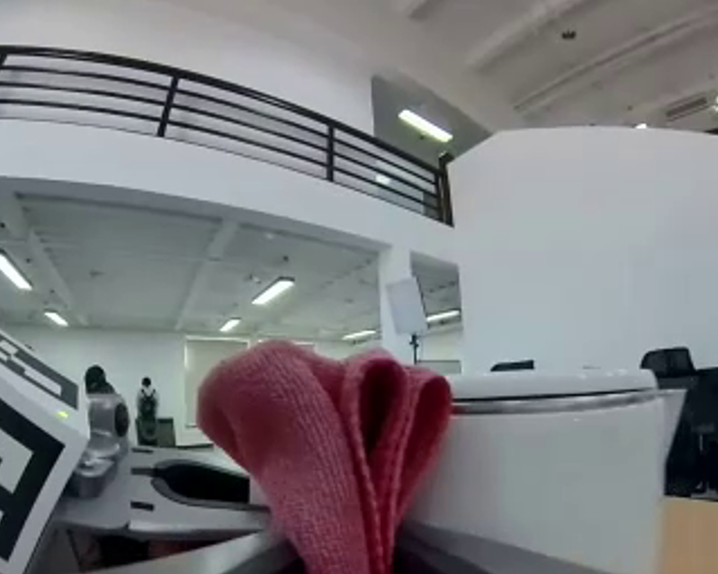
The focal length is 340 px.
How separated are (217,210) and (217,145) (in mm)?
672

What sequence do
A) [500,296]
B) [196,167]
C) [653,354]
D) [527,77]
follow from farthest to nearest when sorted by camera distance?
[527,77] → [500,296] → [196,167] → [653,354]

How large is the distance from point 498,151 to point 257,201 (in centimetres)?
266.2

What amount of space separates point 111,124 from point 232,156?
3.378 ft

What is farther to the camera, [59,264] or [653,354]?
[59,264]

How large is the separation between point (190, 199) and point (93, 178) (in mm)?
701

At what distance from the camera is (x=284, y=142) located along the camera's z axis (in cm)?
321.3

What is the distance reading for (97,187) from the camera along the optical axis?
2080 mm

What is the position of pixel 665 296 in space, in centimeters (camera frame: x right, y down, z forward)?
(231.5, -3.6, 210.1)

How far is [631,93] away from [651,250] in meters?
5.75

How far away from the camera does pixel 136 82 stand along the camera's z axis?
2.46 meters

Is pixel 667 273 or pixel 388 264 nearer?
pixel 667 273

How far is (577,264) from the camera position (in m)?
2.74

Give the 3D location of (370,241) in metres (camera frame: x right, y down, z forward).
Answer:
(0.106, -0.435, 3.315)

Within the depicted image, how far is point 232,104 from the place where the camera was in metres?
2.94

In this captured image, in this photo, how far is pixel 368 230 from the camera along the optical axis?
324.5 centimetres

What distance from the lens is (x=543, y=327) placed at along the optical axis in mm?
2894

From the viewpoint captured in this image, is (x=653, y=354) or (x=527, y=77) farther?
(x=527, y=77)

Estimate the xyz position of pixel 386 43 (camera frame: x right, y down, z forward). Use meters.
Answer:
(0.367, -3.430, 4.458)

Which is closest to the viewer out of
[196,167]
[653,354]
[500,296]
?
[653,354]

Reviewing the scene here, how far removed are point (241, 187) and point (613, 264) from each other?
10.009ft

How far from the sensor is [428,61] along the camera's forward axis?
4938mm

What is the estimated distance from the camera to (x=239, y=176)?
2.64 m
